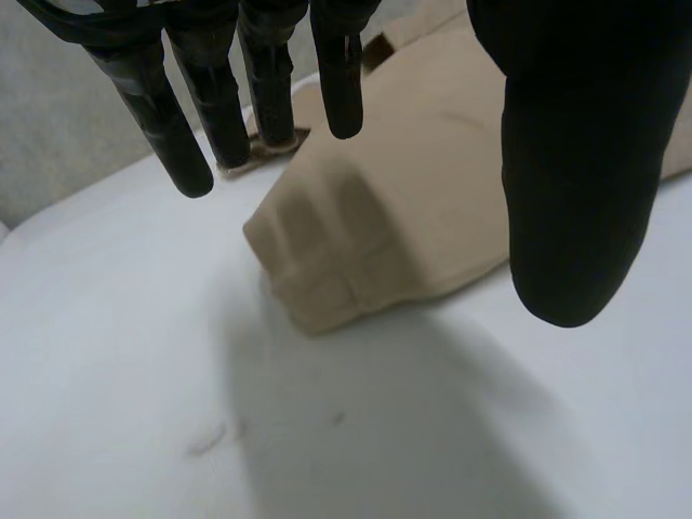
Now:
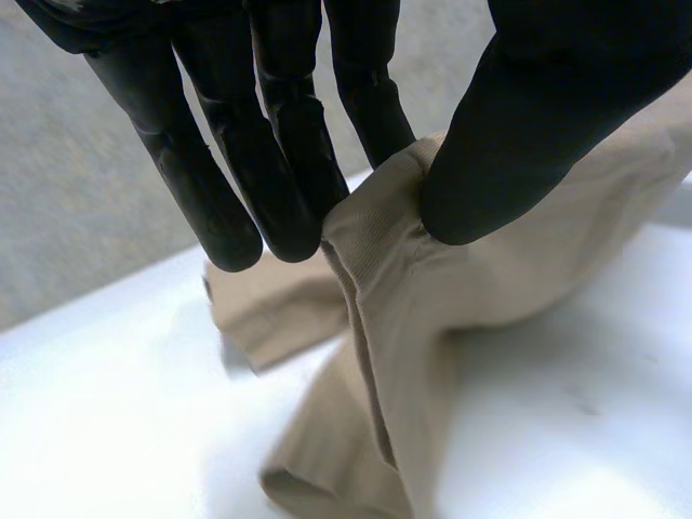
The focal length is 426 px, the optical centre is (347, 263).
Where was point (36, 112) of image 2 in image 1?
out of view
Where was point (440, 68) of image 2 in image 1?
out of view
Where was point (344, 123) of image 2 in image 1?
out of view
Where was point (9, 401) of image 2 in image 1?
[66, 269]
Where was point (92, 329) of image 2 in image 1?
[147, 195]
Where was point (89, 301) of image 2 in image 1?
[140, 169]
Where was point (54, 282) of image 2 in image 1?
[101, 149]
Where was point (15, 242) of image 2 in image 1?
[51, 99]
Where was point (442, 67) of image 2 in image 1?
out of view
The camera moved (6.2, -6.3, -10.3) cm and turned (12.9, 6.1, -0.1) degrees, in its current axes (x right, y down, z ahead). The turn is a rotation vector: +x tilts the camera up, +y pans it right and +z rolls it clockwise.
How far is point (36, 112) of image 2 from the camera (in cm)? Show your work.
Match in image 1: out of view, so can't triangulate
Depth by eye ≈ 62.8 cm
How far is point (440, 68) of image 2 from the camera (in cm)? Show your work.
Match in image 1: out of view, so can't triangulate
Depth by eye ≈ 91.3 cm
